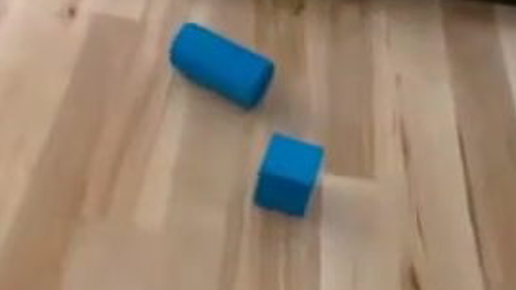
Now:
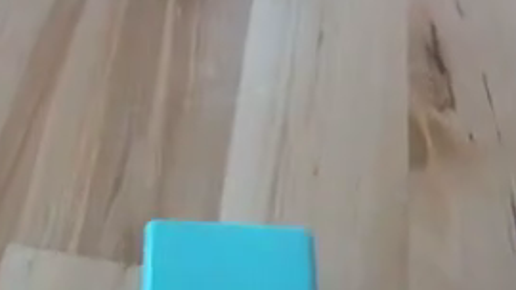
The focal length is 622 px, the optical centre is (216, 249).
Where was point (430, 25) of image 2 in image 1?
[411, 266]
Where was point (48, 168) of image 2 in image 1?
out of view
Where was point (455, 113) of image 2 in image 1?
out of view
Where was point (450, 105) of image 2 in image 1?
out of view
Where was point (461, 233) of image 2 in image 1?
out of view
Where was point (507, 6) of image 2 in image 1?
[450, 251]
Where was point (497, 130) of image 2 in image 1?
out of view
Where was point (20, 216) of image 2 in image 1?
out of view
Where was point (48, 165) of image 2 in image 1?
out of view
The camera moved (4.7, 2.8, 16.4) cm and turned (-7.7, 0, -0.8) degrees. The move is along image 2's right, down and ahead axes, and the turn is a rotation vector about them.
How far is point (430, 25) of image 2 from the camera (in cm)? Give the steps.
Match in image 1: (411, 266)
Lens distortion: small
With the camera's turn undone = (411, 266) rotated by (7.7, 0, 0.8) degrees = (412, 185)
Parallax in y = 185 - 25 = 160 px
Pixels from centre = 185 - 249 = -64 px
Depth = (focal length * move down - pixels from centre * move ahead) / parallax = (622 * 2.8 - (-64) * 16.4) / 160 = (1741.6 - (-1049.6)) / 160 = 2791.2 / 160 = 17.4 cm
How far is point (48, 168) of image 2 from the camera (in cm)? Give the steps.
Match in image 1: out of view, so can't triangulate
Depth: about 14.0 cm
